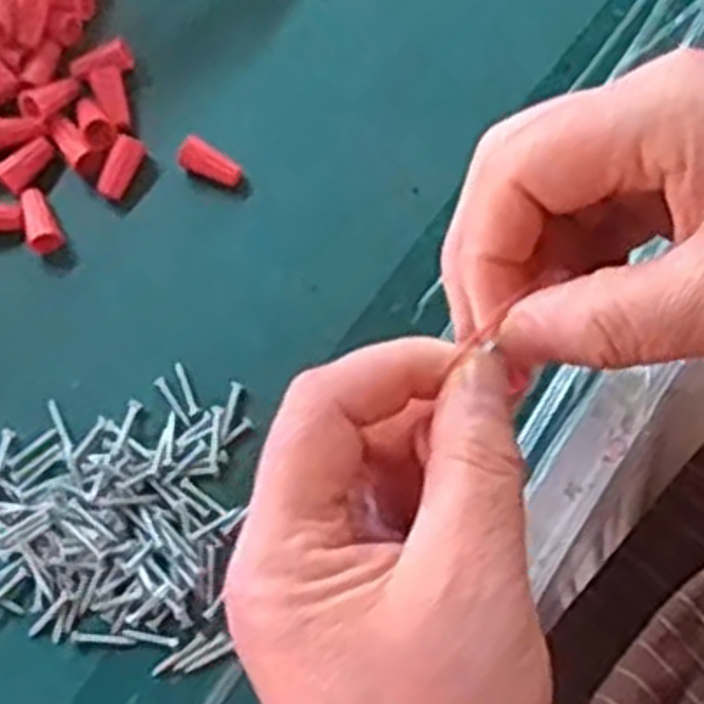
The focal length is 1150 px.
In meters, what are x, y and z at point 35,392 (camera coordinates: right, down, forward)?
(-0.111, 0.014, 0.409)

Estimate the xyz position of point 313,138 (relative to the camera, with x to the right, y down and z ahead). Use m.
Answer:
(-0.014, -0.079, 0.425)

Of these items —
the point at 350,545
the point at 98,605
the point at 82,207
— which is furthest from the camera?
the point at 82,207

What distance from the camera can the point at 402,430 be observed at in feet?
0.924

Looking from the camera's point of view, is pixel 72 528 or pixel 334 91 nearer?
pixel 72 528

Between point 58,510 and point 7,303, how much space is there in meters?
0.080

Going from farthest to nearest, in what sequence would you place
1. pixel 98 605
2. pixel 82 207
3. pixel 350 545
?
1. pixel 82 207
2. pixel 98 605
3. pixel 350 545

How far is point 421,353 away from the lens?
267 mm

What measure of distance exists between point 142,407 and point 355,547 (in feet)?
0.555

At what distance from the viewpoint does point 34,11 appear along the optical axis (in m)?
0.432

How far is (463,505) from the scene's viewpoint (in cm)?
24.5

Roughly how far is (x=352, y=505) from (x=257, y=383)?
148mm

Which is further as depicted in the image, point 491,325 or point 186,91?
point 186,91

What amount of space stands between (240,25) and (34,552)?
0.685 feet

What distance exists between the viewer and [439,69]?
1.402 feet

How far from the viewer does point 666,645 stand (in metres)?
0.395

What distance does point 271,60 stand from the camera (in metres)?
0.436

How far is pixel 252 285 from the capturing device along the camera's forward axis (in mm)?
411

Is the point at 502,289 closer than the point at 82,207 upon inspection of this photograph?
Yes

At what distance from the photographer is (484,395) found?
26.1 cm

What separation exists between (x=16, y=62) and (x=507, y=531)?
0.286 m

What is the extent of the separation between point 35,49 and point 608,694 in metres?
0.312

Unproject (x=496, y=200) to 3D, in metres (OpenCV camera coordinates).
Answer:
(0.033, -0.035, 0.262)
